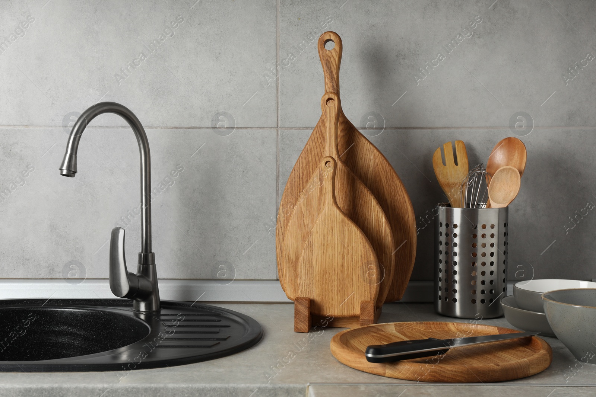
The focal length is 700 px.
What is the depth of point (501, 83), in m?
1.252
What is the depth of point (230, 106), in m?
1.255
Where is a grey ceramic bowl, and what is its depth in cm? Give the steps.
Location: (526, 318)
Edges: (500, 303), (555, 337)
Apparent size = √((555 - 500)² + (337 - 303)²) = 65 px
Actual size ≈ 9.4 cm
Distance from the camera = focal length × actual size / apparent size = 700 × 9.4 / 65 = 101.2 cm
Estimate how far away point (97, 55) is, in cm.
125.9
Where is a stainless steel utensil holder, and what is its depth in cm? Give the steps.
Location: (470, 261)
Edges: (468, 317), (472, 209)
Apparent size = √((472 - 468)² + (317 - 209)²) = 108 px
Actual size ≈ 17.5 cm
Distance from the camera = focal length × actual size / apparent size = 700 × 17.5 / 108 = 113.4 cm
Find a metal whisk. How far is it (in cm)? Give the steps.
Location: (475, 188)
Edges: (471, 208), (480, 163)
Apparent size = √((480 - 471)² + (208 - 163)²) = 46 px
Actual size ≈ 7.9 cm
Distance from the camera = focal length × actual size / apparent size = 700 × 7.9 / 46 = 120.2 cm
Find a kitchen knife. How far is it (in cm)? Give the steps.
Location: (430, 346)
Edges: (366, 355), (538, 332)
Apparent size = √((538 - 366)² + (355 - 332)²) = 174 px
Actual size ≈ 21.9 cm
Distance from the camera = focal length × actual size / apparent size = 700 × 21.9 / 174 = 88.1 cm
